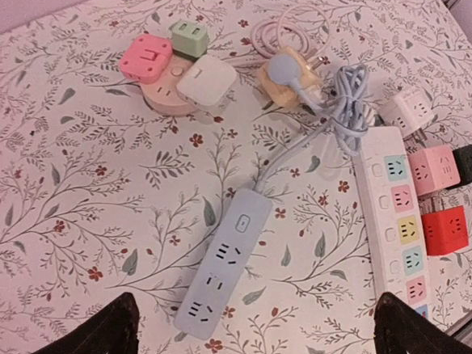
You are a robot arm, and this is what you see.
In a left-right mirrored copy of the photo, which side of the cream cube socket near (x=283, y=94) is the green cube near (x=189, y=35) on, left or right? right
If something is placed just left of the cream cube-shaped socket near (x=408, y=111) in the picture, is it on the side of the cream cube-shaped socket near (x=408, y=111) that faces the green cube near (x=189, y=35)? yes
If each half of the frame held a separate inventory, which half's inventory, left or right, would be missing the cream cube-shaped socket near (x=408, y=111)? left
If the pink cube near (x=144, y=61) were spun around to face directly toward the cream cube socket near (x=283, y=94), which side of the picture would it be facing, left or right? right
